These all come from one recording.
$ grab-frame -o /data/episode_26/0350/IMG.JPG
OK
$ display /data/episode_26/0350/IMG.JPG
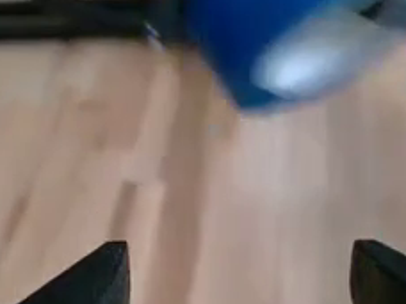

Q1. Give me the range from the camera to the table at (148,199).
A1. 529 millimetres

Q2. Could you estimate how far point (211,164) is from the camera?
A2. 548 millimetres

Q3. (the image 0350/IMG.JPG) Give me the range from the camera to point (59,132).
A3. 608 millimetres

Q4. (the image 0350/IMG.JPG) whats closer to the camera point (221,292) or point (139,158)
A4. Point (221,292)

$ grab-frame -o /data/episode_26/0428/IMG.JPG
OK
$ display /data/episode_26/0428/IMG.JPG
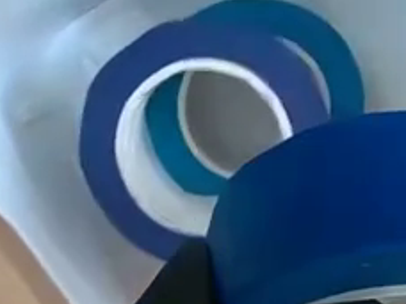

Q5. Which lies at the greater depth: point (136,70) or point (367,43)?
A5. Point (367,43)

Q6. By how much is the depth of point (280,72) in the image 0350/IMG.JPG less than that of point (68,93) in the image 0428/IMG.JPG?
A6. 49 millimetres

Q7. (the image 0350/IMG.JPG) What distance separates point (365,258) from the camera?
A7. 98 millimetres

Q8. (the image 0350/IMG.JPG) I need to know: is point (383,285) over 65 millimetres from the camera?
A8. Yes

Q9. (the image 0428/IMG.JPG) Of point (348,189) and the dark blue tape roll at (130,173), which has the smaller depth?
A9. Point (348,189)

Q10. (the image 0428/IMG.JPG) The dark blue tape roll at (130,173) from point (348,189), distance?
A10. 74 millimetres

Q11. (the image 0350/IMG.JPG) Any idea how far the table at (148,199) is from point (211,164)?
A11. 69 millimetres

